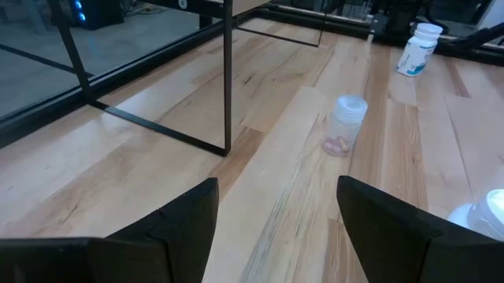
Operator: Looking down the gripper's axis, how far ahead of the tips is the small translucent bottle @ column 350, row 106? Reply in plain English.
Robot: Moving straight along its axis, the tool tip reaches the level of the small translucent bottle @ column 350, row 106 after 15.9 centimetres.
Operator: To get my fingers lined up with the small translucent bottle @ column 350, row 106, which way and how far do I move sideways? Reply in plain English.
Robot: The left/right gap between the gripper fingers and the small translucent bottle @ column 350, row 106 measures 8.7 centimetres to the right.
